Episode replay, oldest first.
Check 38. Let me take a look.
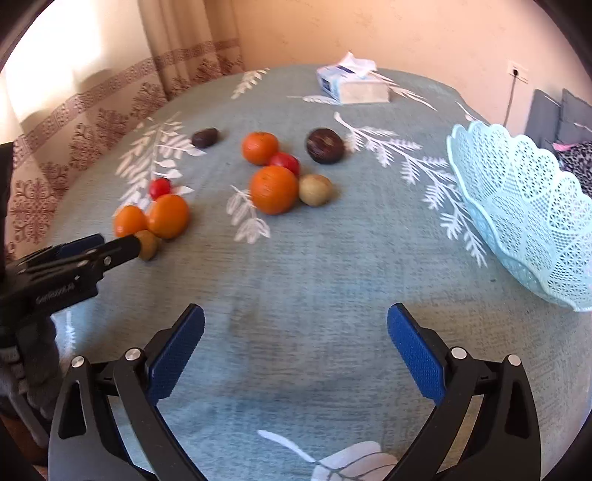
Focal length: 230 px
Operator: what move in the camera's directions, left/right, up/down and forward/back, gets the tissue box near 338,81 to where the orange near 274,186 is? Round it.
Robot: left 0.08 m, down 0.21 m, back 0.12 m
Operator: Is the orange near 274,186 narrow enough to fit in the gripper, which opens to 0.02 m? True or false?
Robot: false
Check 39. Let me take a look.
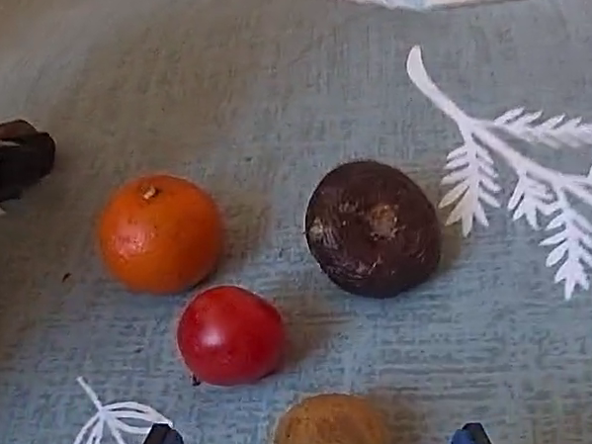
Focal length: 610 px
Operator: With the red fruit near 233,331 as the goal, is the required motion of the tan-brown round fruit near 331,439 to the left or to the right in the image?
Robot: left
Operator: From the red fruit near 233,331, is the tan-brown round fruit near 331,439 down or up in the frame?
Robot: down
